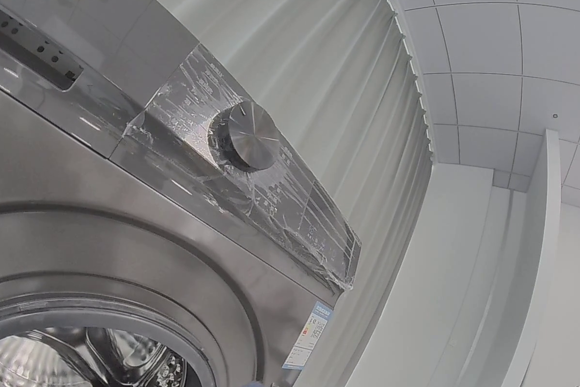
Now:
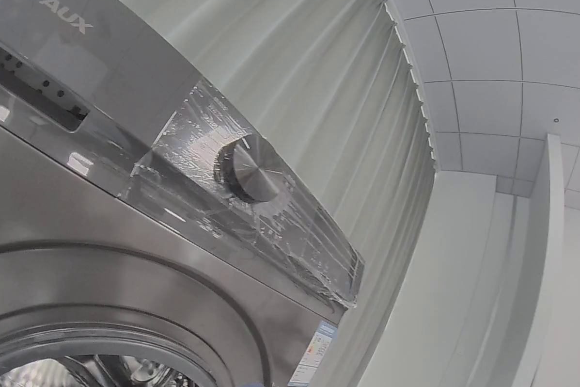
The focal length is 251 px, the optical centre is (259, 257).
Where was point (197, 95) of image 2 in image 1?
[193, 60]
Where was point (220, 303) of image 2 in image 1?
[213, 276]
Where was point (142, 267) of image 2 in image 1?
[132, 235]
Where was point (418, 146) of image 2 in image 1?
[416, 135]
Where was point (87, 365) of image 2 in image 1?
[78, 350]
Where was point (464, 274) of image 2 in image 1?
[459, 266]
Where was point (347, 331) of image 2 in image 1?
[343, 318]
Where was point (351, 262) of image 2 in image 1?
[348, 242]
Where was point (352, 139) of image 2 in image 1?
[349, 128]
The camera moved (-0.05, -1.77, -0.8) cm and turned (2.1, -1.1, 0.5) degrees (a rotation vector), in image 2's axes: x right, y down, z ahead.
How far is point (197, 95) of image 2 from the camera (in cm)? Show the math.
Same point in image 1: (193, 60)
Lens distortion: too large to triangulate
Depth ≈ 17.2 cm
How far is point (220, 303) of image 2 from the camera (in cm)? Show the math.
Same point in image 1: (213, 276)
Lens distortion: small
With the camera's turn undone = (213, 276) rotated by (-2.1, 1.1, -0.5) degrees = (218, 286)
Shift in y = 286 - 303 = -17 px
Pixels from centre = 286 - 257 = 29 px
Depth = (focal length * move down - pixels from centre * move ahead) / shift = (251 * (-1.77) - 29 * (-0.8)) / (-17) = (-444.27 - (-23.2)) / (-17) = -421.07 / (-17) = 24.8 cm
